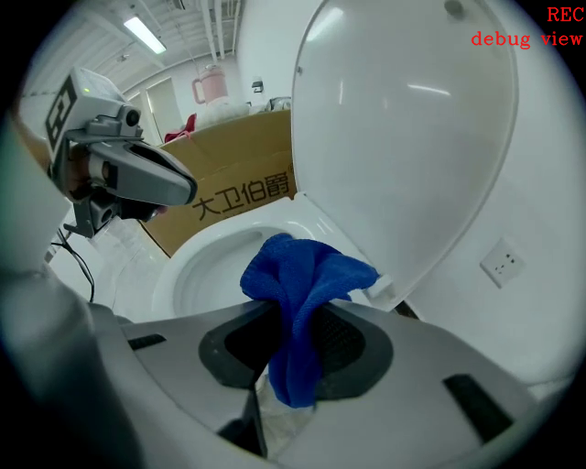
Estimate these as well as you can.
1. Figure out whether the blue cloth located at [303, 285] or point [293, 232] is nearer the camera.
The nearer one is the blue cloth located at [303, 285].
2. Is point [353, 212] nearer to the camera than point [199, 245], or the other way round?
The nearer one is point [353, 212].
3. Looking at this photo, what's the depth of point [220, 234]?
340 mm or so.
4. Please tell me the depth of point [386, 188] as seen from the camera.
The camera is 136 mm from point [386, 188].
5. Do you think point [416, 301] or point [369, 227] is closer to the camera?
The nearer one is point [369, 227].
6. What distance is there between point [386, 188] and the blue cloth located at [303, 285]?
roughly 137 mm
